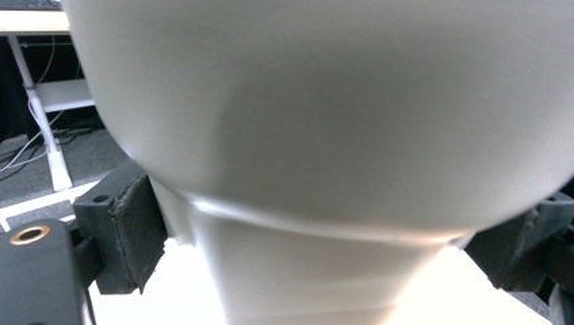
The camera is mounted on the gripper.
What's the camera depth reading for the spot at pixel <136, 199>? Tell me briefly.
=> The spot at pixel <136, 199> sits 7.3 cm from the camera.
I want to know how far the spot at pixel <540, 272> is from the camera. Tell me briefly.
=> The camera is separated from the spot at pixel <540, 272> by 7.4 cm.
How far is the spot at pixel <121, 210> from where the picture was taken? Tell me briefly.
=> The spot at pixel <121, 210> lies at roughly 6.8 cm from the camera.
